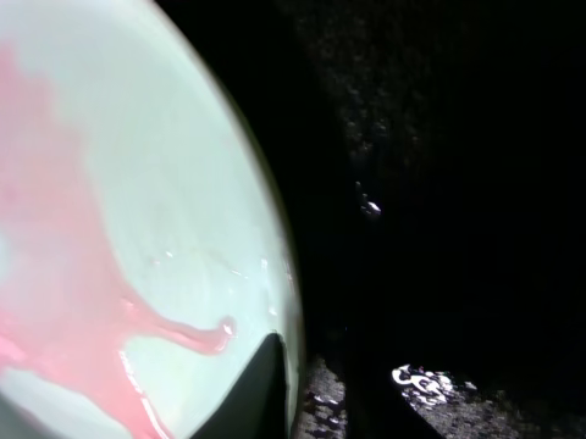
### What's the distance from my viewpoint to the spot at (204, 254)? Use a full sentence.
The camera's distance to the spot at (204, 254) comes out to 10.6cm.

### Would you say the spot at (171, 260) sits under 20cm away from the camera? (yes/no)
Yes.

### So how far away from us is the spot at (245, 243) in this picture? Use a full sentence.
The spot at (245, 243) appears at a camera distance of 10.0cm.

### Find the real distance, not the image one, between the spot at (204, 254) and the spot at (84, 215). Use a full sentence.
Measured point to point, the spot at (204, 254) and the spot at (84, 215) are 4.2cm apart.

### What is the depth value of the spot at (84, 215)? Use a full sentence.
The depth of the spot at (84, 215) is 11.9cm.

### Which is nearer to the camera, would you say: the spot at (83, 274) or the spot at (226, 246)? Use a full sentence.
In the depth comparison of the spot at (83, 274) and the spot at (226, 246), the closer one is the spot at (226, 246).

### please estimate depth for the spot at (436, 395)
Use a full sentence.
The depth of the spot at (436, 395) is 9.3cm.

